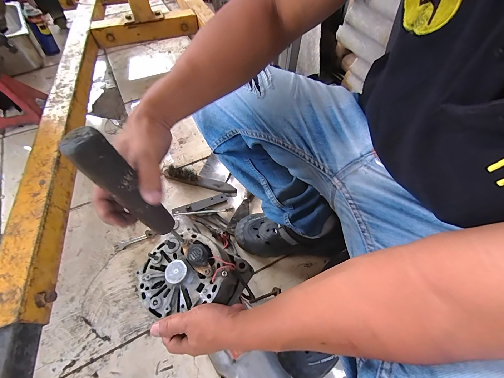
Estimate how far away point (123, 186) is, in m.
0.266
